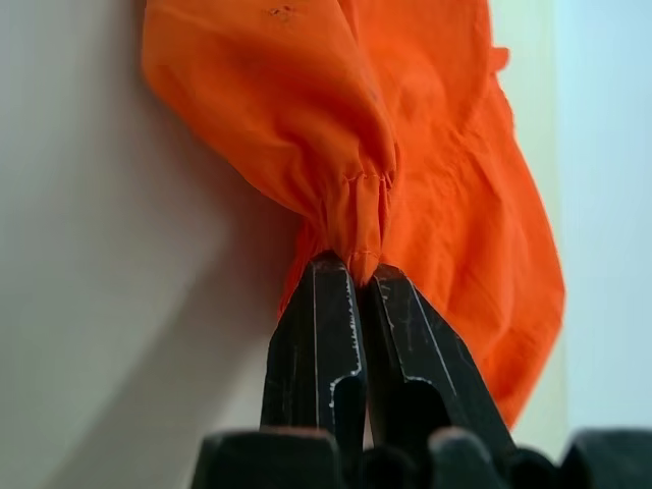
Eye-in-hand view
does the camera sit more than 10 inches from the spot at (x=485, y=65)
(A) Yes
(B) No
(B)
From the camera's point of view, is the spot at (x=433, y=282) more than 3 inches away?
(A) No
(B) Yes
(B)
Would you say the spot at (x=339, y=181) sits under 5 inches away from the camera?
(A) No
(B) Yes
(B)
